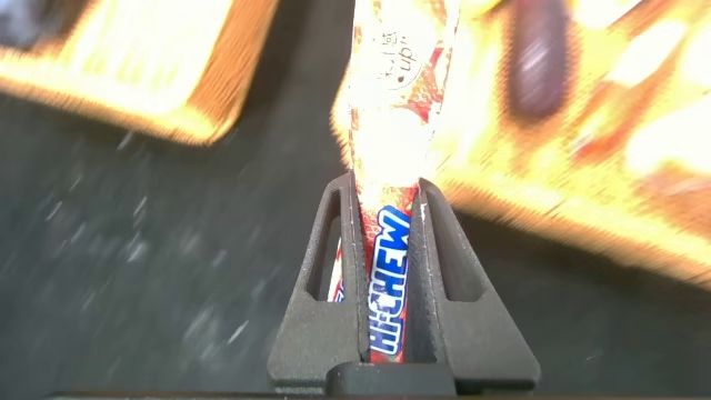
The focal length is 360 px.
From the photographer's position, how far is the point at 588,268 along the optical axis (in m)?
0.25

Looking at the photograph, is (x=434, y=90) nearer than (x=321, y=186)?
Yes

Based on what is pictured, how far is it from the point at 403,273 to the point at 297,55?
0.761 ft

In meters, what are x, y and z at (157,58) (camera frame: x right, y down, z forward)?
(-0.159, -0.118, 0.291)

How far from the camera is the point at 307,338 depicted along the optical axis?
0.08m

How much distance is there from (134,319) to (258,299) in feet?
0.31

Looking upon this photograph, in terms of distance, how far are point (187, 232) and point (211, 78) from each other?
117 millimetres

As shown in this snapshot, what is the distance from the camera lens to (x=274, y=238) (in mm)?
271

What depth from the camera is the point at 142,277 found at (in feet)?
0.90

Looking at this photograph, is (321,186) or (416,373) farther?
(321,186)

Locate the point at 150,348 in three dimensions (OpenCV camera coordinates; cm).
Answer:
(-15.0, 10.7, 26.5)

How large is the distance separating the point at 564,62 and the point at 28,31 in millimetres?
398

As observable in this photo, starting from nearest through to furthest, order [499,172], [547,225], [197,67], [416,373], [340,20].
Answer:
1. [416,373]
2. [197,67]
3. [547,225]
4. [499,172]
5. [340,20]

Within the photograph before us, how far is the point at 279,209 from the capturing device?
0.27 meters

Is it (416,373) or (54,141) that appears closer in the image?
(416,373)

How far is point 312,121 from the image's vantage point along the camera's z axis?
0.28 metres

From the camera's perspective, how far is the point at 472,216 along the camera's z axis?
264 millimetres

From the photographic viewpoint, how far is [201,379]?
26.0cm

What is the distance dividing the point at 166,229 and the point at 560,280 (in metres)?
0.29

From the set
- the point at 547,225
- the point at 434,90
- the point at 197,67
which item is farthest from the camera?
the point at 547,225

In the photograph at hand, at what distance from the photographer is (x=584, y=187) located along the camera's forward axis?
0.26 meters

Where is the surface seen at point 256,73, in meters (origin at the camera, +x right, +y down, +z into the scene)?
(-0.079, -0.105, 0.292)

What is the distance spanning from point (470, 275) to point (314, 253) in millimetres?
43
